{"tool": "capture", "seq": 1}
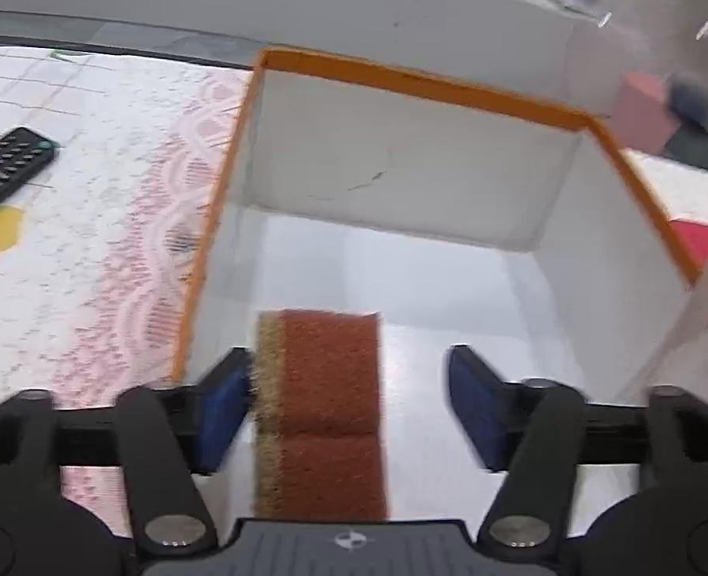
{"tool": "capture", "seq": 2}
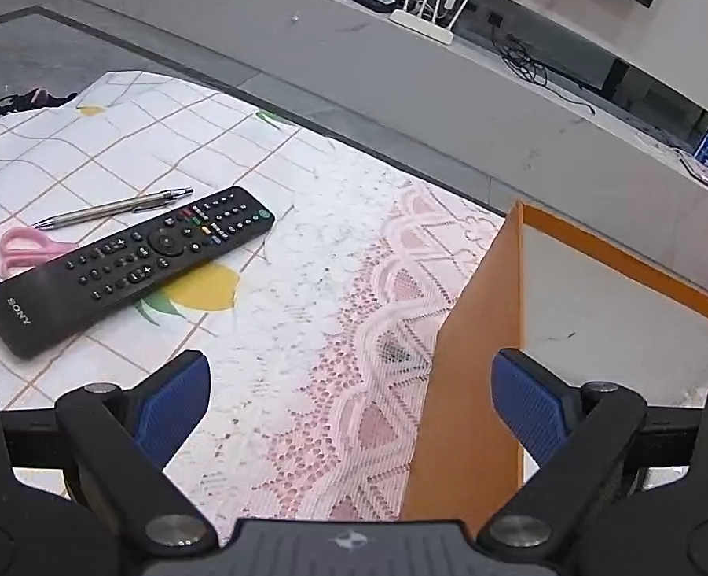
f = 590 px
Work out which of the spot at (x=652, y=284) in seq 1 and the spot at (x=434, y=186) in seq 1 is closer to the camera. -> the spot at (x=652, y=284) in seq 1
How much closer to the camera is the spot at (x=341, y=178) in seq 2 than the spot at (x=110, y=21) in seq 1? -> 95.7 centimeters
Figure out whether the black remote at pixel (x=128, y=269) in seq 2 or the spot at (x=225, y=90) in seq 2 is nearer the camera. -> the black remote at pixel (x=128, y=269) in seq 2
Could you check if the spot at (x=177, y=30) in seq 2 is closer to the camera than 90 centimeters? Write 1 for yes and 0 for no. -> 0
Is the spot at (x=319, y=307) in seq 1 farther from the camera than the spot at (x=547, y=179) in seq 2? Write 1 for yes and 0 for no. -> 0
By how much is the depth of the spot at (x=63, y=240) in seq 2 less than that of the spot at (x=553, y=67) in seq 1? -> 130.2 centimeters
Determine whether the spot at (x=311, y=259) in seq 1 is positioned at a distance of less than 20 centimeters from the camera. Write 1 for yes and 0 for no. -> 0
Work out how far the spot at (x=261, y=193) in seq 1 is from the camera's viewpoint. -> about 37.1 centimeters
